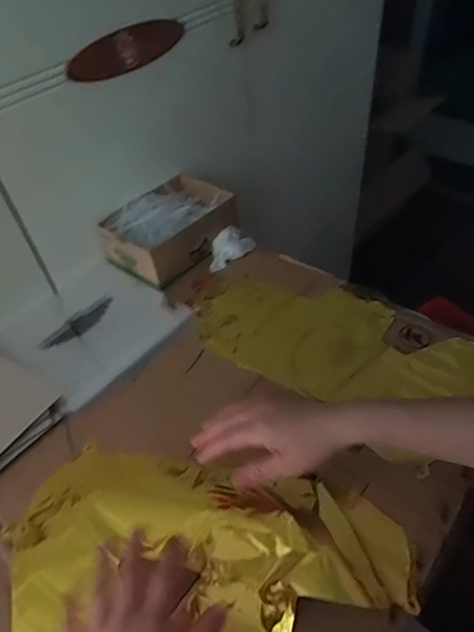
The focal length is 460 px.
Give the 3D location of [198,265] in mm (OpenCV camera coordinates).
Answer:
(-61, -81, 730)

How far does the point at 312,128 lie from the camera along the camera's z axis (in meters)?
1.168

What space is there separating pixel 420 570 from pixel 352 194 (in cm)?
108.3

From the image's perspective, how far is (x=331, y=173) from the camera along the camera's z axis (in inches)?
49.36

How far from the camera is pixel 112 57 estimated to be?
1.995 feet

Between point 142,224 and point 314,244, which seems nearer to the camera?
point 142,224

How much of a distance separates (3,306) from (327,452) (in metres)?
0.485

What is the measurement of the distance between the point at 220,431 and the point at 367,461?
172 millimetres

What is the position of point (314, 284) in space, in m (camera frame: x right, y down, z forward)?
(0.115, -0.047, 0.689)

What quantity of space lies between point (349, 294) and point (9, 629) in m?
0.551

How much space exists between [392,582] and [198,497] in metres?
0.196

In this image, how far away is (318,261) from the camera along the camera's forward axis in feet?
4.742

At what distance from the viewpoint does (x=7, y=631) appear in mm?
408

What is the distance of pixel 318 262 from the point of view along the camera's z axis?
1446mm

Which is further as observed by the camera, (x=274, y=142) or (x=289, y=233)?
(x=289, y=233)

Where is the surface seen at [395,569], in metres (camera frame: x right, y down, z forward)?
(0.143, 0.229, 0.416)

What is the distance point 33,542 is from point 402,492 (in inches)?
14.52

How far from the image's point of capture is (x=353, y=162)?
4.086 ft

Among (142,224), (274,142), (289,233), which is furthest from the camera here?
(289,233)

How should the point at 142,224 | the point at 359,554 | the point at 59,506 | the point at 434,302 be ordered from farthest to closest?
1. the point at 434,302
2. the point at 142,224
3. the point at 59,506
4. the point at 359,554

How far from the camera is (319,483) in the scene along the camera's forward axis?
1.539ft

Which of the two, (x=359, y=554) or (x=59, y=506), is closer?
(x=359, y=554)

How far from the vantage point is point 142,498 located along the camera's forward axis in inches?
18.71
